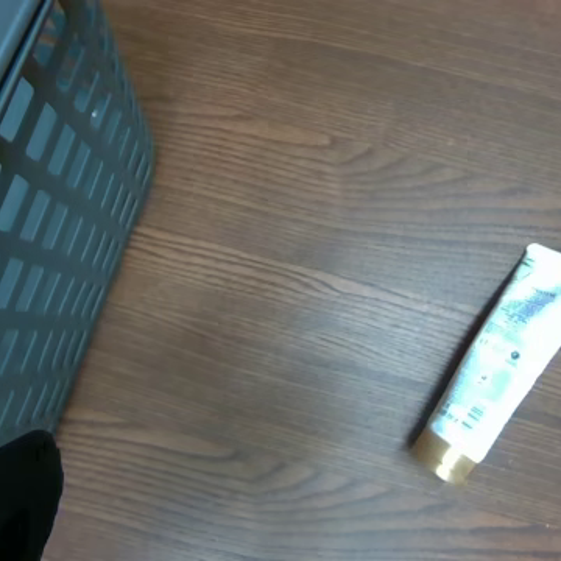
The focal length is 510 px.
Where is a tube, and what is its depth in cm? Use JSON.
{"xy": [558, 287], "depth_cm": 41.0}
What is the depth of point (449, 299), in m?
0.443
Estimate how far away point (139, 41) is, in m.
0.472
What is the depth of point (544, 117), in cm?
46.9
